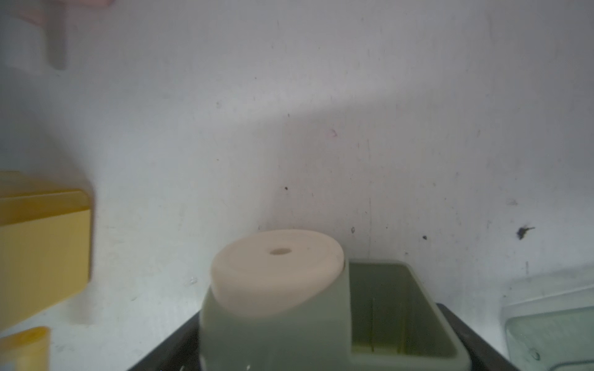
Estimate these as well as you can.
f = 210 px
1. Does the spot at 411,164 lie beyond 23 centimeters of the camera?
no
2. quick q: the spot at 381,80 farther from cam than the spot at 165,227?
no
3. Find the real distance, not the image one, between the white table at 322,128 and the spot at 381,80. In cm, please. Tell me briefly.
Just about 3.4 centimeters.
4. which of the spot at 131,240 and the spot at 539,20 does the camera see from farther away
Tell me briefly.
Farther: the spot at 131,240
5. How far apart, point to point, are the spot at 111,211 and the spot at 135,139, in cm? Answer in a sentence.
My estimate is 4.3 centimeters.
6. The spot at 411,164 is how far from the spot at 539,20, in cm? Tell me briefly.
approx 7.4 centimeters
